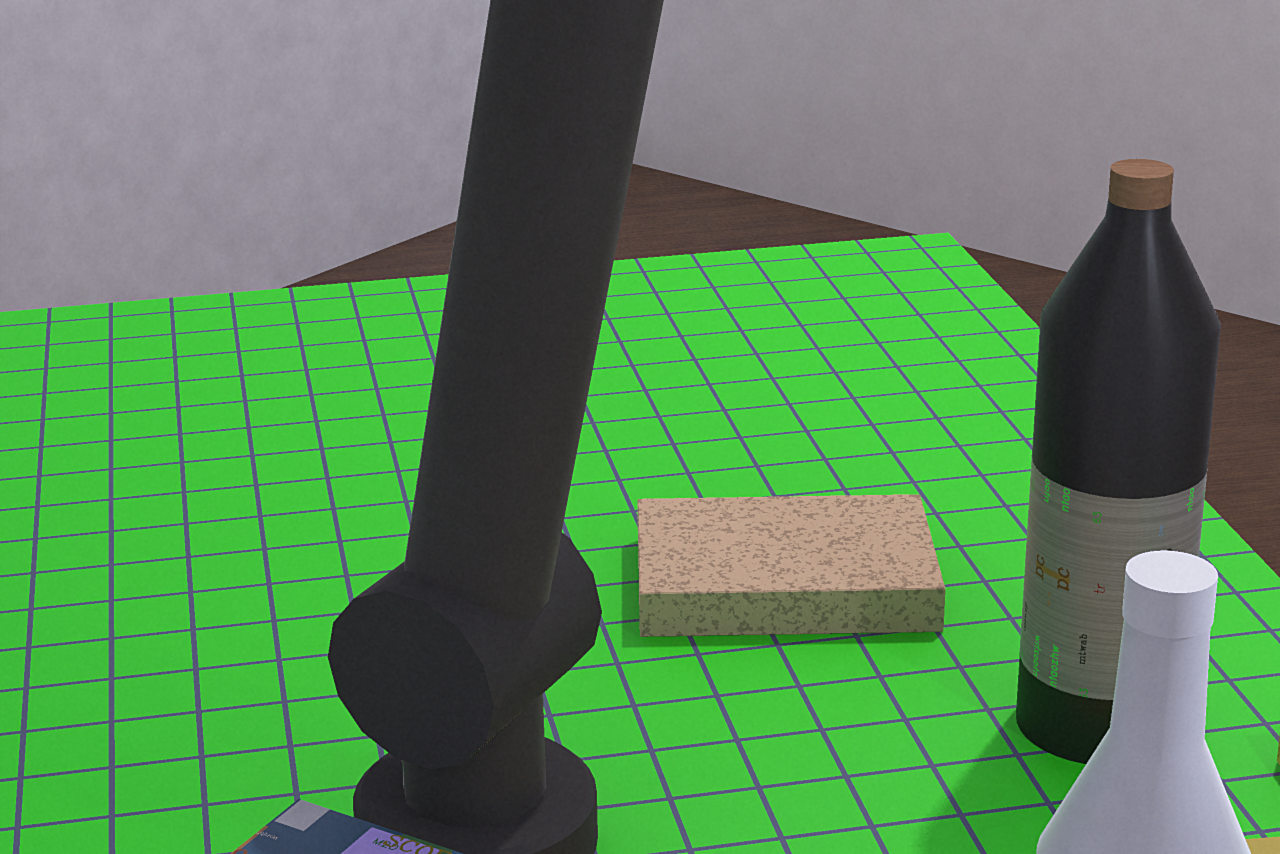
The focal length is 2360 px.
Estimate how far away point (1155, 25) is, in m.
3.878
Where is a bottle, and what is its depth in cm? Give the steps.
Location: (1111, 451)
Endpoints: (1032, 456), (1207, 467)
Apparent span = sqrt((1207 - 1032)**2 + (467 - 456)**2) = 175 px
True span ~ 8.6 cm
Depth = focal length * true span / apparent span = 2360 * 8.6 / 175 = 116.0 cm
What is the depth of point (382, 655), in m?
1.083
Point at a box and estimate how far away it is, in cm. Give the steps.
Location: (787, 566)
Endpoints: (638, 567), (938, 563)
Apparent span = sqrt((938 - 638)**2 + (567 - 563)**2) = 300 px
True span ~ 17.4 cm
Depth = focal length * true span / apparent span = 2360 * 17.4 / 300 = 136.9 cm
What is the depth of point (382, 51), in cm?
416.8
